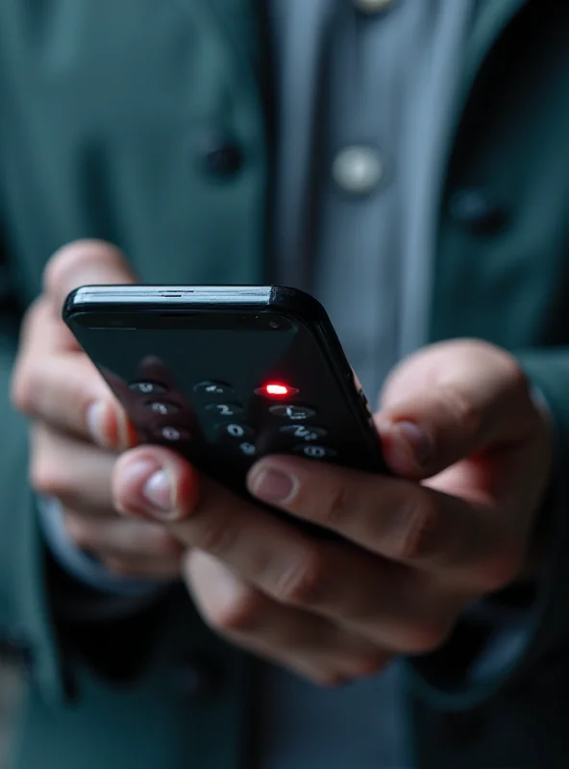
the depth at the point at (x=529, y=461) (cm)? Just the number. Answer: 41.8
Looking at this photo, what's the depth of the black mobile phone near (x=228, y=375) (cm)? Just the number. Answer: 32.6
Guess how far the point at (x=193, y=367) is from the lens. Give it in cm. Just the number. Answer: 32.5
What's the depth to the point at (x=262, y=530) (cm)? Just the number. Answer: 38.1
What distance separates the point at (x=81, y=462) from the camera (cm)? Just the number. Answer: 43.0
what's the real distance the point at (x=81, y=462) to the black mobile phone near (x=228, y=375)
Give it in cm. Just the number. Answer: 12.2
Report the point-to-point distance between the point at (x=529, y=461) and the point at (x=262, y=530). Give it in cm. Just the number. Answer: 10.1
